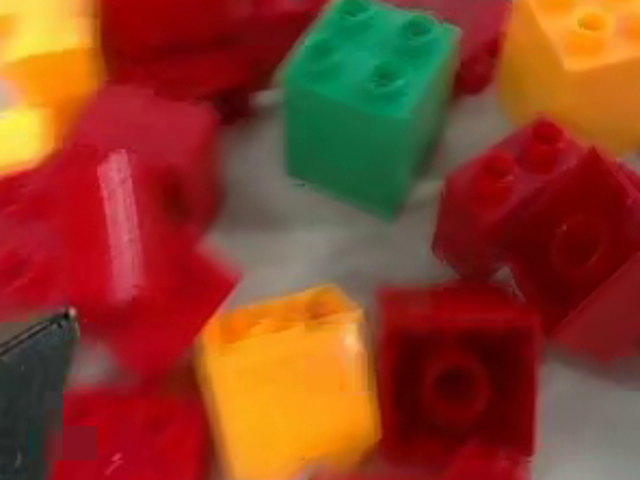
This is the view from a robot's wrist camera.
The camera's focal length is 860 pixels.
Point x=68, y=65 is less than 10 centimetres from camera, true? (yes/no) no
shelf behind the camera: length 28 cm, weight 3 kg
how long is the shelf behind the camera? the shelf behind the camera is 28 cm long.
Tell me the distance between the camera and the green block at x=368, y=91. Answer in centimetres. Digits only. 18.2
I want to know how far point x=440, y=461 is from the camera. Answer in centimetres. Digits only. 16.4
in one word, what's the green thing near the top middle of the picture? block
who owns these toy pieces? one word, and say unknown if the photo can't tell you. unknown
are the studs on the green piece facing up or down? the studs on the green piece are facing up.
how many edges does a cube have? a cube has 12 edges.
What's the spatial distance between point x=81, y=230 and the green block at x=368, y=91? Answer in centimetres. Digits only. 6.6
